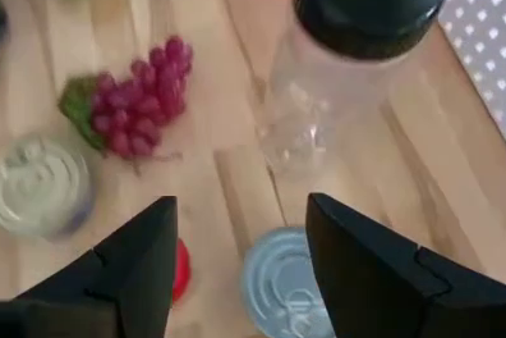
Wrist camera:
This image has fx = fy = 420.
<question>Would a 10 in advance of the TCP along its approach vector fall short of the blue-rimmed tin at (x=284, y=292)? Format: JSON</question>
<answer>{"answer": false}</answer>
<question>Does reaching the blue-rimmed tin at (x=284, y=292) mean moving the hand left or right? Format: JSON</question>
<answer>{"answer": "right"}</answer>
